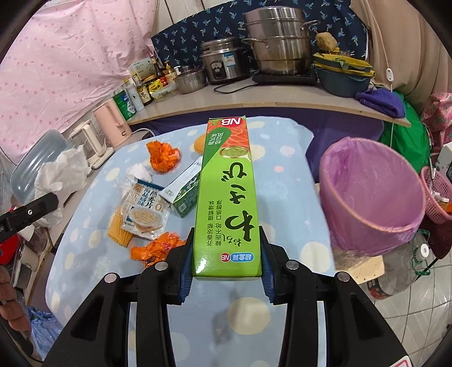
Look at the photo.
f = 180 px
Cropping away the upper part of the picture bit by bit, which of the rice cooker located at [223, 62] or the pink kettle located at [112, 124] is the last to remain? the pink kettle
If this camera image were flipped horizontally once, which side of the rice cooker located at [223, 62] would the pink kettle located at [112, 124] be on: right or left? right
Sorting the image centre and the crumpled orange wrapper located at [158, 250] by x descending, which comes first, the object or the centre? the centre
